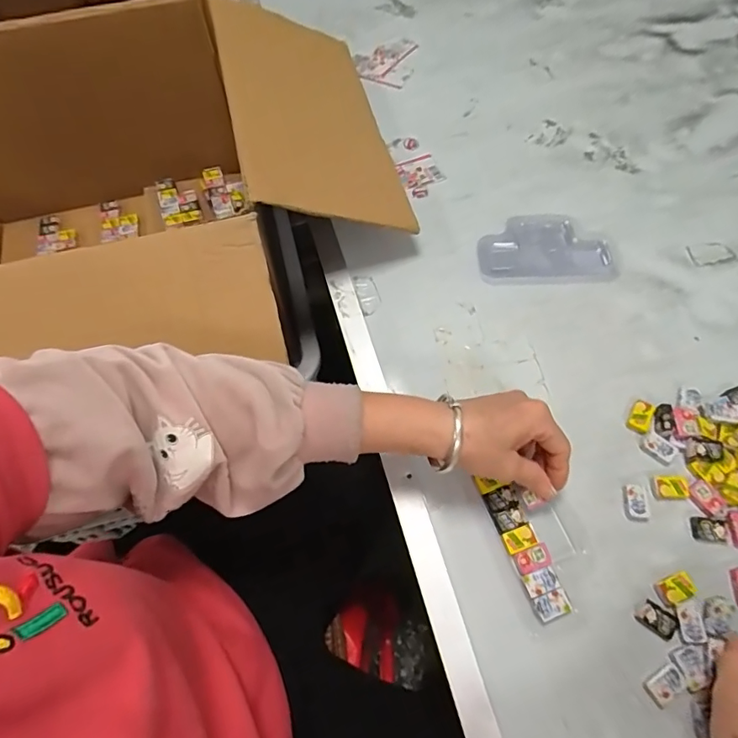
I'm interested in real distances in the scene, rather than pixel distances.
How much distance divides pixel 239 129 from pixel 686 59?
1.932ft

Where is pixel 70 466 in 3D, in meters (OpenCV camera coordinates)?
(-0.144, 0.047, 0.240)

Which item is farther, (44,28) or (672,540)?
(44,28)

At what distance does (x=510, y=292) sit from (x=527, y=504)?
21.1cm

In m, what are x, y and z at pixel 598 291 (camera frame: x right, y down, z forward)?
(0.227, -0.077, 0.492)

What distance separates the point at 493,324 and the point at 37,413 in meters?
0.380

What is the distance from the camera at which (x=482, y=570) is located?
38.9cm

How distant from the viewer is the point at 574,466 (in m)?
0.426

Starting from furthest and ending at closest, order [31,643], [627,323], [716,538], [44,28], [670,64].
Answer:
1. [670,64]
2. [44,28]
3. [627,323]
4. [716,538]
5. [31,643]

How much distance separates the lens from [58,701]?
19.7 cm

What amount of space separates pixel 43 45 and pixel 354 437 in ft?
1.872

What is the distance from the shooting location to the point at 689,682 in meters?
0.350

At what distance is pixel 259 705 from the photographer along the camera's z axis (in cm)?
34.2

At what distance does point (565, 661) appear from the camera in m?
0.363

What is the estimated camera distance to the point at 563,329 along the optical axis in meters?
0.478

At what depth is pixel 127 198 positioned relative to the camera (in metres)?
0.741

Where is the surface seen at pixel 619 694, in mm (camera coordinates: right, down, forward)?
(179, 233, 356)

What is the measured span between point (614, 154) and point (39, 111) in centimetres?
69.8

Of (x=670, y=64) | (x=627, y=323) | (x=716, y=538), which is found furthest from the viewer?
(x=670, y=64)

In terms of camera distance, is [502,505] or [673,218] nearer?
[502,505]

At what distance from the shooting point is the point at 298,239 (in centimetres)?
102.0

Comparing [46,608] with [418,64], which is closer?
[46,608]

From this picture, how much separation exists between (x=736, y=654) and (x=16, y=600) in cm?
42.2
